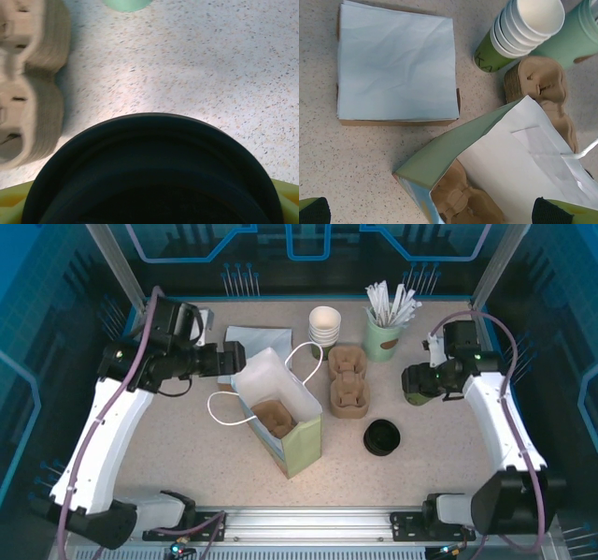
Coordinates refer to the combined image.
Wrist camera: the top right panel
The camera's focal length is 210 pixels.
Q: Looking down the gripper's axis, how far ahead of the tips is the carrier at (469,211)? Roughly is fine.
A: 23 centimeters
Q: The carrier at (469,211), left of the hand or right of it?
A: right
